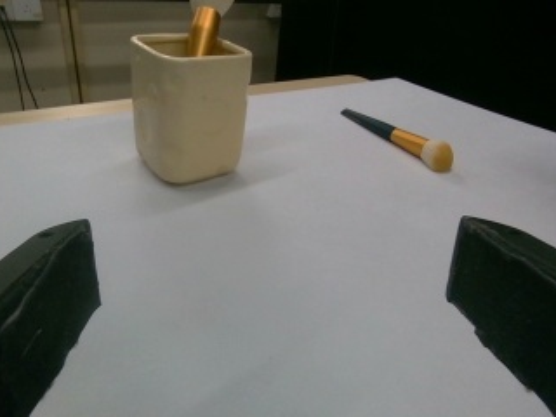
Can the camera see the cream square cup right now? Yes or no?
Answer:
Yes
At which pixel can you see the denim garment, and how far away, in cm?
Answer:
I'd need a view that shows the denim garment, and this one doesn't.
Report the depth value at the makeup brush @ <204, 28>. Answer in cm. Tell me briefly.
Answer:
Around 31.8 centimeters.
